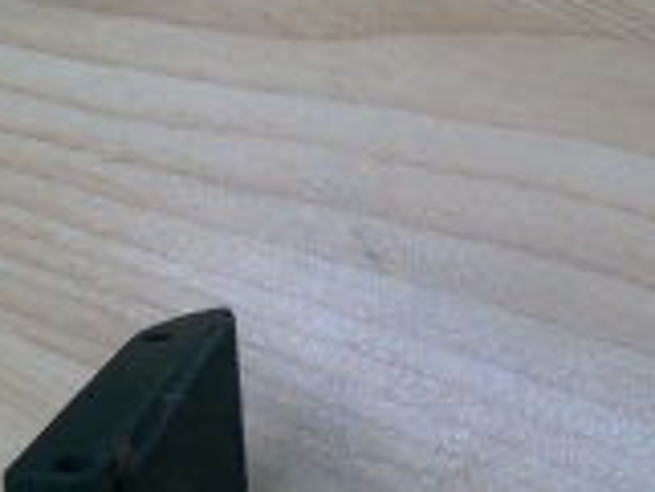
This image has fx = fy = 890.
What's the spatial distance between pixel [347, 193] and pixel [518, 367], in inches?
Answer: Straight line: 1.4in.
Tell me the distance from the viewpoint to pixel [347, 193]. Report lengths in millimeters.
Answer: It's about 128mm away.
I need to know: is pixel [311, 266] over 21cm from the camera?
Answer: nope
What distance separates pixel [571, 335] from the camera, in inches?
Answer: Maybe 4.3in.
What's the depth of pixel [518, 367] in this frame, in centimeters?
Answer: I'd estimate 10.9cm.
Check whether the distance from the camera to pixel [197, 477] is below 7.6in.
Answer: yep
